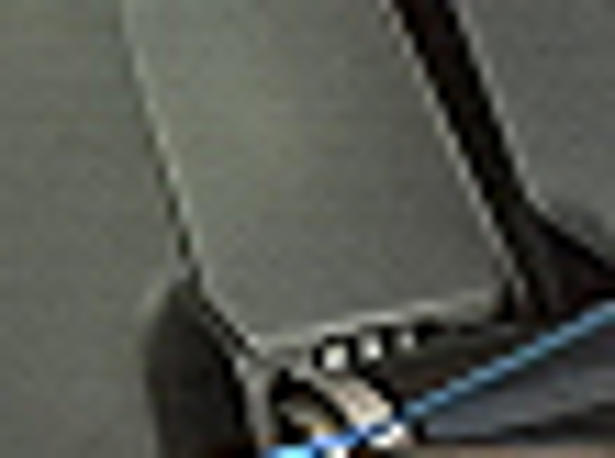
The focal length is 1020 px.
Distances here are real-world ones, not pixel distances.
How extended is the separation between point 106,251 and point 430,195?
19.6 centimetres

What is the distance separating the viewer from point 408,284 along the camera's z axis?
0.538 m

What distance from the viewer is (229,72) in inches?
21.18

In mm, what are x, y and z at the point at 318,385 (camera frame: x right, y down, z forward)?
(3, 61, 407)

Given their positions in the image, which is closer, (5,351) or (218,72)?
(5,351)

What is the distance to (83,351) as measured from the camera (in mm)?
425

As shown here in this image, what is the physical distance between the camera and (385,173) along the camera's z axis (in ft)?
1.819

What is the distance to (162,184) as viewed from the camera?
1.509 ft

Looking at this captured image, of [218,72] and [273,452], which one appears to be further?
[218,72]

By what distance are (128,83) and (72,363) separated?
0.134 metres

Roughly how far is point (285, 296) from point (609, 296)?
0.168 meters

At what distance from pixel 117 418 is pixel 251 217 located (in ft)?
0.439

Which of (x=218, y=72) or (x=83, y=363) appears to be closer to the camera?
(x=83, y=363)

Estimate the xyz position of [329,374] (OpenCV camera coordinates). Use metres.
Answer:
(0.007, 0.057, 0.416)

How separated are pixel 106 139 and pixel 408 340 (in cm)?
17.9

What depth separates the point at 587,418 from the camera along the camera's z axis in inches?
14.66

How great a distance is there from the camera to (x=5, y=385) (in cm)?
41.0

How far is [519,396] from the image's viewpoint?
1.287ft

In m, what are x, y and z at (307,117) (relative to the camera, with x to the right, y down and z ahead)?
(-0.001, -0.060, 0.546)

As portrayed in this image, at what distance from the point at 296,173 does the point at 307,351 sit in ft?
0.309

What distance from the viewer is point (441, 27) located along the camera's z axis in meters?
0.577
